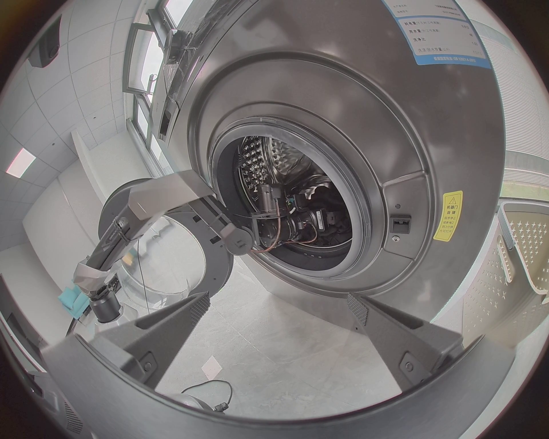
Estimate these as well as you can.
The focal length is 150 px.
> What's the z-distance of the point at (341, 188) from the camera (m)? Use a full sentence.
Measured from the camera, the point at (341, 188) is 0.144 m away.
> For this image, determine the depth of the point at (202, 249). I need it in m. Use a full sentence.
Looking through the camera, the point at (202, 249) is about 0.387 m away.
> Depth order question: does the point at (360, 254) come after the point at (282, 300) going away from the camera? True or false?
False
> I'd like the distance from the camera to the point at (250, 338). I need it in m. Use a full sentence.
The estimated depth of the point at (250, 338) from the camera is 0.499 m.
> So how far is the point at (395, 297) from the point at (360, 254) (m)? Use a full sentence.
distance from the point at (395, 297) to the point at (360, 254) is roughly 0.106 m
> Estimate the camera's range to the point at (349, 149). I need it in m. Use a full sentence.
The photo places the point at (349, 149) at a depth of 0.118 m.
